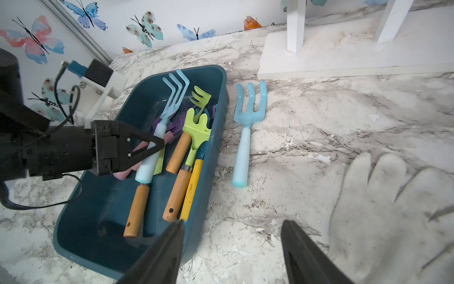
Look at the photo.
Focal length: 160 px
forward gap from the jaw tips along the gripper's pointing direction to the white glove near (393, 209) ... 7.7cm
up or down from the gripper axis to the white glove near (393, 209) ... Down
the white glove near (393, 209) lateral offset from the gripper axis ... Right 20.0cm
